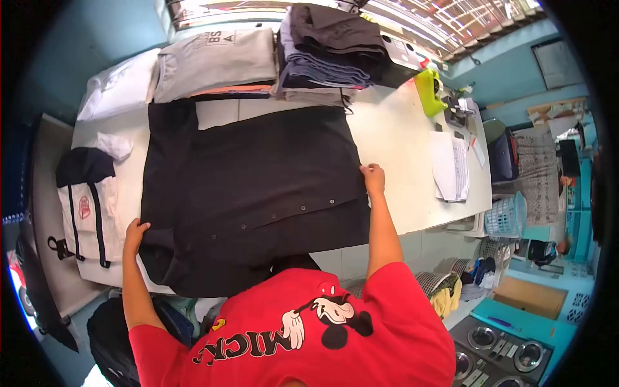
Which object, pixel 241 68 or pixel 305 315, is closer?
pixel 305 315

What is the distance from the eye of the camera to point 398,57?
0.461 m

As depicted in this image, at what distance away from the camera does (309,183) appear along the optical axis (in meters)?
0.553

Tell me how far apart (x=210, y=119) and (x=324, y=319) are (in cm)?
54.4

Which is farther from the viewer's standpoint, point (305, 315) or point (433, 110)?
point (433, 110)

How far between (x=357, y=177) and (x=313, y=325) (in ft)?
1.473

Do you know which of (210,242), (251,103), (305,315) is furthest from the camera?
(251,103)

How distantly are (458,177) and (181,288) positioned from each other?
114.5cm

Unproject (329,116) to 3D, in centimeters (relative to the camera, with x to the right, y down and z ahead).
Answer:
(7.7, -24.1, 56.8)

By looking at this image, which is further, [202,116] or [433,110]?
[433,110]

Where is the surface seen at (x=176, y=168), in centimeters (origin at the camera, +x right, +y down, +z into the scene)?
(-33.8, -7.2, 44.2)

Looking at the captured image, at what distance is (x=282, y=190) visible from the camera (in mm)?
535

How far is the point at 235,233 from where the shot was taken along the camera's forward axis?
494mm

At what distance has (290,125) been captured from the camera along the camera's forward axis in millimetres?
541

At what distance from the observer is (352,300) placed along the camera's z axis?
0.860 feet

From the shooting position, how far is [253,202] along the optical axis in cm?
51.7

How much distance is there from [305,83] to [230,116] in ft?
0.751

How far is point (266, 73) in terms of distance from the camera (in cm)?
42.2

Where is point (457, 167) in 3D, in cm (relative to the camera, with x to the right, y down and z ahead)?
(70.7, -12.6, 70.0)

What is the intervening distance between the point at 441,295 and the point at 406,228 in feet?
3.423

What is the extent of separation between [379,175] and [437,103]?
1.577 feet

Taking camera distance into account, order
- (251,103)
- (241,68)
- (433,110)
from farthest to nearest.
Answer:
(433,110) > (251,103) > (241,68)

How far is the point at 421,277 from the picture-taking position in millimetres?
1364
